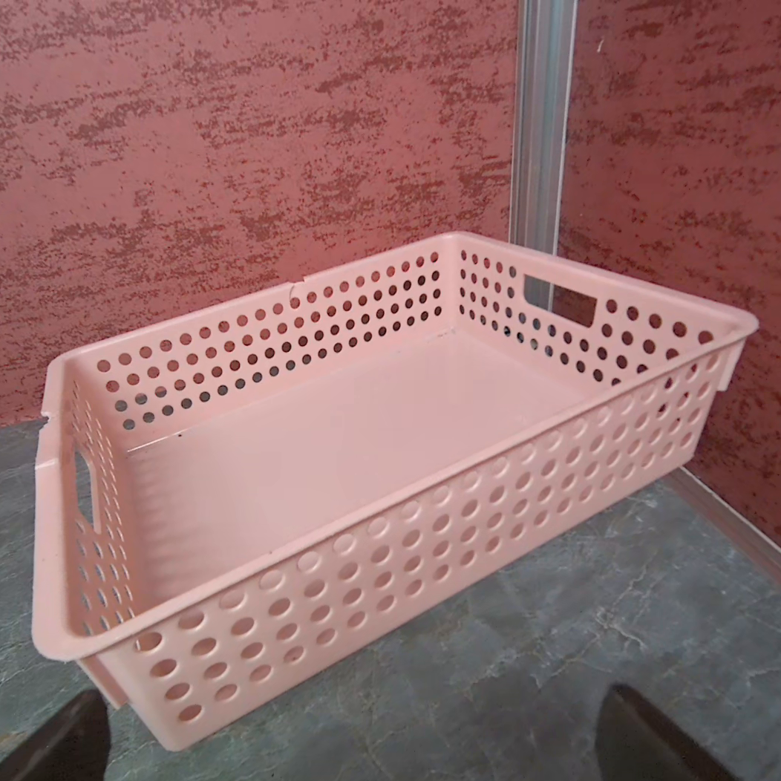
Check the distance from my fingertips to the pink basket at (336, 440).
(a) 148 millimeters
(b) 84 millimeters
(c) 262 millimeters
(d) 462 millimeters
c
